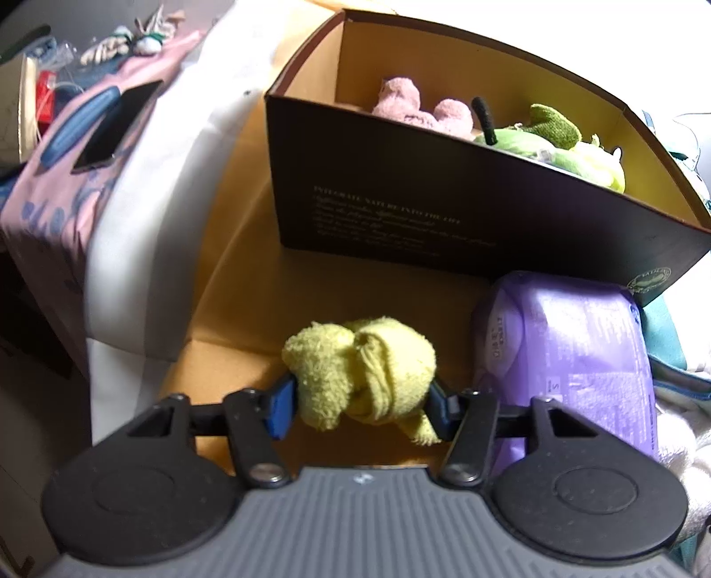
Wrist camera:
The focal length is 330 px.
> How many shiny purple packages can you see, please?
Just one
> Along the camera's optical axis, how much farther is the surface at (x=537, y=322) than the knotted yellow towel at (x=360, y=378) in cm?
2.1
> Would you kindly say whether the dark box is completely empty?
No, it isn't
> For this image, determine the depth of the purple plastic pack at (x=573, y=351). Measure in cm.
13.0
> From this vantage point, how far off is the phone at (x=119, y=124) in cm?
28.1
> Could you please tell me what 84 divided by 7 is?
It is 12
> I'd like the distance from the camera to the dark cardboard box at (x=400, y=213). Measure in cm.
16.4
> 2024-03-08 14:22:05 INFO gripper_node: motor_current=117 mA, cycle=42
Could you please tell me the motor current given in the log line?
117 mA
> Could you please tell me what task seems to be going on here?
Picking up a soft yellow bundle
